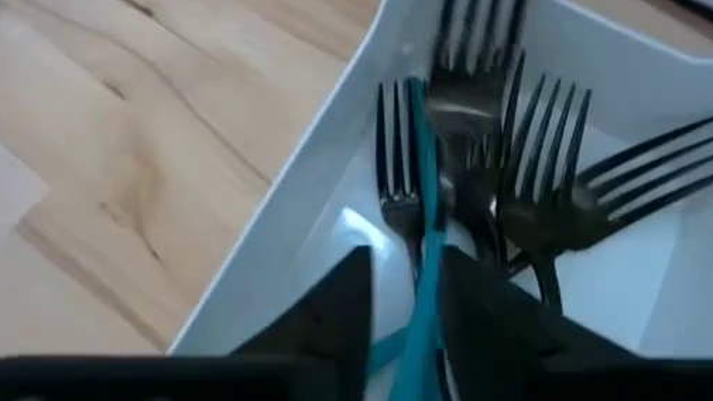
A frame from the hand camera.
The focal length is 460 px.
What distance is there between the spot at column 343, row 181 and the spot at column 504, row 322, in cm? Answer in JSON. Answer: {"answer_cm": 11.3}
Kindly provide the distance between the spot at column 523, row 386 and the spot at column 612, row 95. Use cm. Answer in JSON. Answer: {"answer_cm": 12.7}
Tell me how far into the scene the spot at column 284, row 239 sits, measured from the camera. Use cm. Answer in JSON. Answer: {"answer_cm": 15.3}
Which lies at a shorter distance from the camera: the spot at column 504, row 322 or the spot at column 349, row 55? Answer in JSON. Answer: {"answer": "spot at column 504, row 322"}
